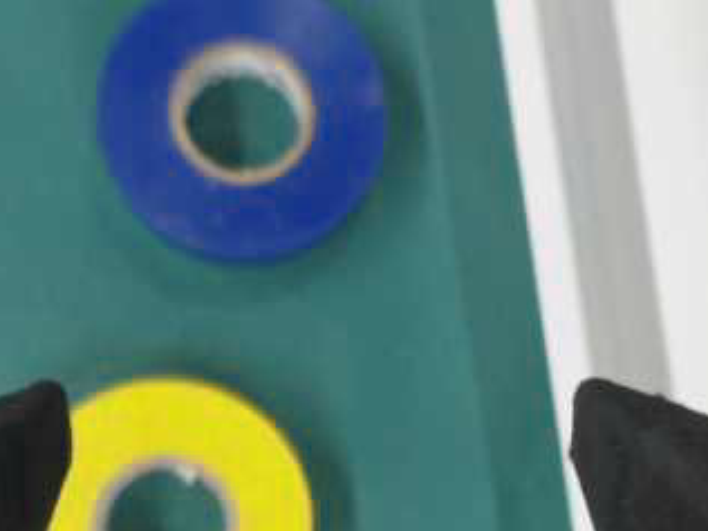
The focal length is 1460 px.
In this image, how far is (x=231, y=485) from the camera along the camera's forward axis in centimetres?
35.8

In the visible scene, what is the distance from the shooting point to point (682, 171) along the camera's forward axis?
39.6 centimetres

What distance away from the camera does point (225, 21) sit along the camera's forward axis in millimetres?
372

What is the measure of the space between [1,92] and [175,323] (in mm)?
75

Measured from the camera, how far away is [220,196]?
0.366 m

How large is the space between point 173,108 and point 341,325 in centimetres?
7.0

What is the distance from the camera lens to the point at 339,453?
1.234ft

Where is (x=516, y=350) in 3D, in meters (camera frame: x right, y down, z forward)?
(0.043, 0.023, 0.385)

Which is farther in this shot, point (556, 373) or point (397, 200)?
point (397, 200)

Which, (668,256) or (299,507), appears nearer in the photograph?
(299,507)

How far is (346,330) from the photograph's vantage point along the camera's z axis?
0.381 metres

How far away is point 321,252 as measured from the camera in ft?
1.260

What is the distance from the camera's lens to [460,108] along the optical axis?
0.393 metres

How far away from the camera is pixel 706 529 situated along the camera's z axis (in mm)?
116

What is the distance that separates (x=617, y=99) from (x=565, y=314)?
7.8 cm

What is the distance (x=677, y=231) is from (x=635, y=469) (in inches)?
10.45

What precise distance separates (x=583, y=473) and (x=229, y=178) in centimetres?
22.0

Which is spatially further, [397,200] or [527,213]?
[397,200]

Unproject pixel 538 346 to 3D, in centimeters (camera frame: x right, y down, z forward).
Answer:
(4.9, 2.1, 38.6)

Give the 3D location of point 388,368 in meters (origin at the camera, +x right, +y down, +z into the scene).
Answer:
(0.009, 0.027, 0.381)

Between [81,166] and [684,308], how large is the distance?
0.537ft
